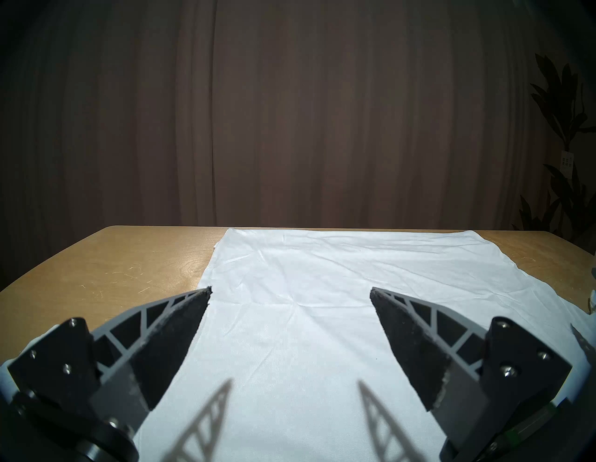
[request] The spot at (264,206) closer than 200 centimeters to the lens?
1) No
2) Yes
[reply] 2) Yes
